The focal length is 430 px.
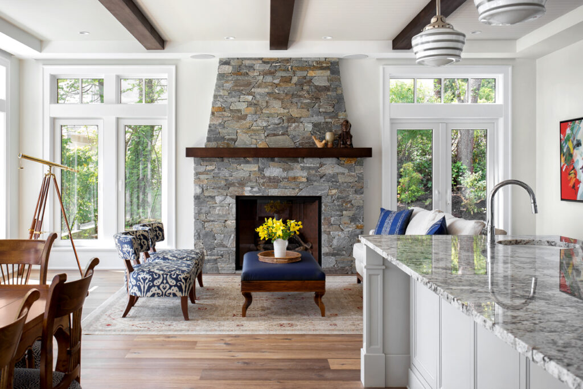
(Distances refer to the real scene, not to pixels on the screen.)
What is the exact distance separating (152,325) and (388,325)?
6.81 feet

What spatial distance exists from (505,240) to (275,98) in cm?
399

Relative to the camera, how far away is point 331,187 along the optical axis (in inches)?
227

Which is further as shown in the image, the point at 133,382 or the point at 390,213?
the point at 390,213

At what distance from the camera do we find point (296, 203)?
19.5ft

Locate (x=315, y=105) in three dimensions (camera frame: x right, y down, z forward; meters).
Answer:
(0.32, -1.18, 5.79)

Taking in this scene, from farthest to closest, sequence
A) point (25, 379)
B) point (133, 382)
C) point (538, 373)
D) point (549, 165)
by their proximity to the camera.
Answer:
point (549, 165) → point (133, 382) → point (25, 379) → point (538, 373)

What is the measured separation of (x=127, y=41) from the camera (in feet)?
18.2

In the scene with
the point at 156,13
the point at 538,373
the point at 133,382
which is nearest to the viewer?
the point at 538,373

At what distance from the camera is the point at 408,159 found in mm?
5984

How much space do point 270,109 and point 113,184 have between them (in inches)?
93.6

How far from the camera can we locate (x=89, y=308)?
4.12 m

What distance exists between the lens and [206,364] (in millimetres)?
2865

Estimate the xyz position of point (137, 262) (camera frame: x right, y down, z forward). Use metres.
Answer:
(-1.42, 0.62, 3.98)

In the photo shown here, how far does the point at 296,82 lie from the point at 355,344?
367 centimetres

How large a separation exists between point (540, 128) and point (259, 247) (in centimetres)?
411

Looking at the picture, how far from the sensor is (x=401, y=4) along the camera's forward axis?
172 inches

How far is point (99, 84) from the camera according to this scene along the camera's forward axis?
19.7ft

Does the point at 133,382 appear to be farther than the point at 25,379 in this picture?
Yes

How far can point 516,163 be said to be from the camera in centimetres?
590

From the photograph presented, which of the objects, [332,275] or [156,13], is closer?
[156,13]

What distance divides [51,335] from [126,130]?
4.89 meters

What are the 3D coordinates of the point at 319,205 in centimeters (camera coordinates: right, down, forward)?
(38, 15, 585)
